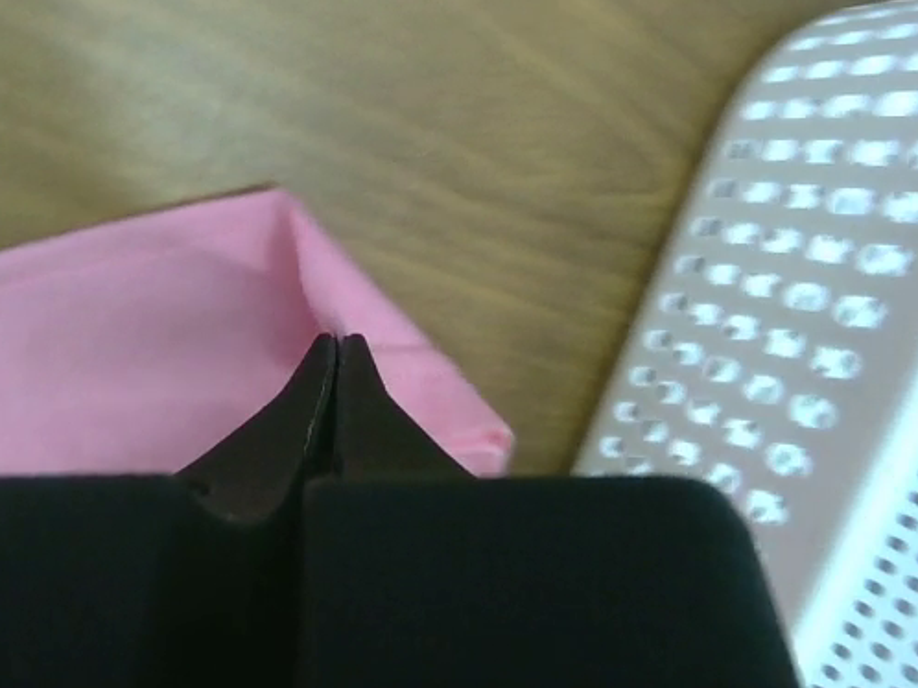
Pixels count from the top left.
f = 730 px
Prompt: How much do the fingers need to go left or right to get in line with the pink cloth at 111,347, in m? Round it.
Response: That's 0.05m to the left.

